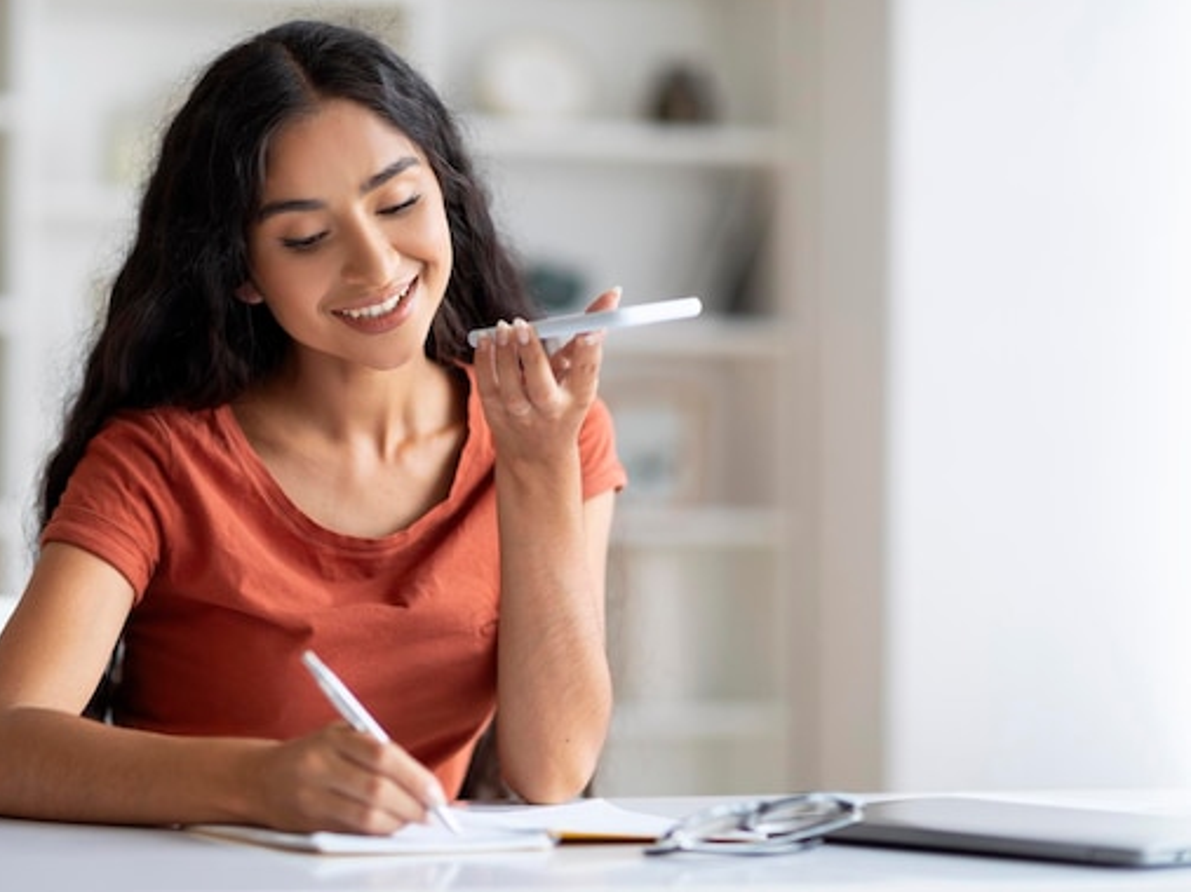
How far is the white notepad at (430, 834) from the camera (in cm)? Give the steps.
Opposite edges: (233, 841), (670, 819)
Physical size ≈ 26.4 cm
Size in the image = √((670 - 233)² + (841 - 819)²) = 438 px
Focal length ≈ 3650 px
Depth = focal length · physical size / size in the image = 3650 · 26.4 / 438 = 220.0 cm
